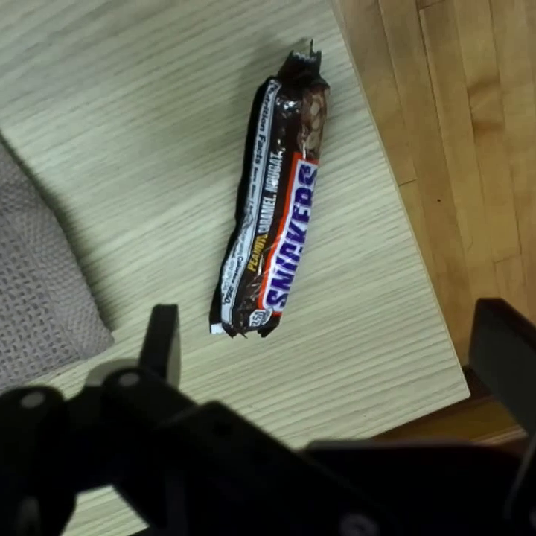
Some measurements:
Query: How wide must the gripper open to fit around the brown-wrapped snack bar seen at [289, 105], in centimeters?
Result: 3.1 centimeters
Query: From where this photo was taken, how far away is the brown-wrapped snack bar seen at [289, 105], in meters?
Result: 0.214 meters
